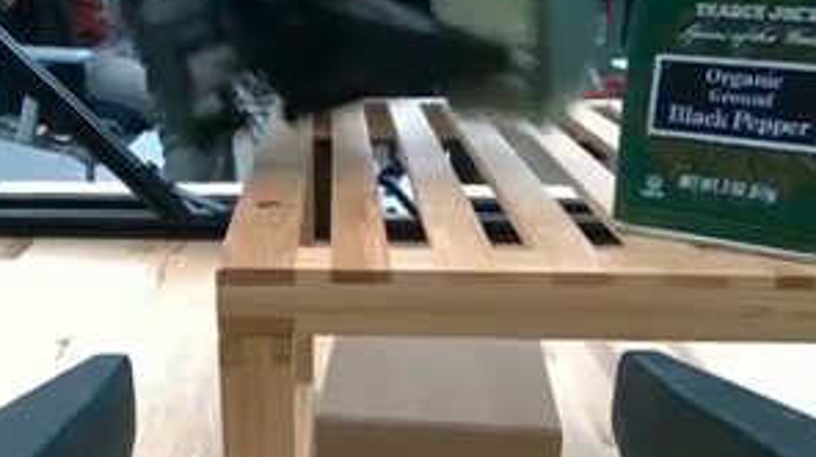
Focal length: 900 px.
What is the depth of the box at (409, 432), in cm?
37.1
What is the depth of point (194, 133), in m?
0.297
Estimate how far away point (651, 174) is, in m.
0.241
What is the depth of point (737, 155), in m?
0.228
